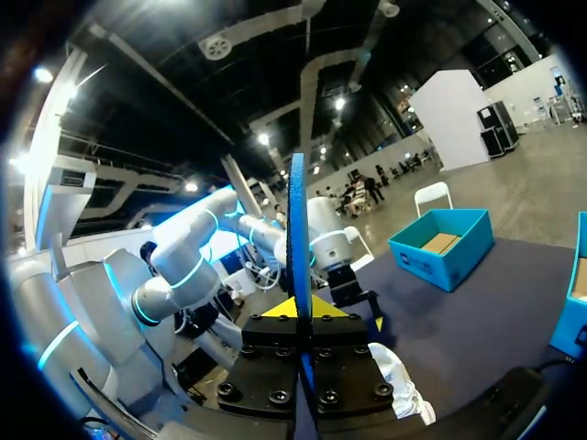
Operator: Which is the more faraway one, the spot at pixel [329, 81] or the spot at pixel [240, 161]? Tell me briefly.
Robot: The spot at pixel [240, 161] is more distant.
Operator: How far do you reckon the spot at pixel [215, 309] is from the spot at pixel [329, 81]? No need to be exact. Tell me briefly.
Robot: 22 feet or so.
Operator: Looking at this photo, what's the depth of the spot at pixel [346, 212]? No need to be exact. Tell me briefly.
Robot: Around 22 feet.
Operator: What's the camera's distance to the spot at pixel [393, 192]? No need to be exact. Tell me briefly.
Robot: Its depth is about 20 feet.
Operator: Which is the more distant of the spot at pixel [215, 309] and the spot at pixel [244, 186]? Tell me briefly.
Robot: Probably the spot at pixel [244, 186].
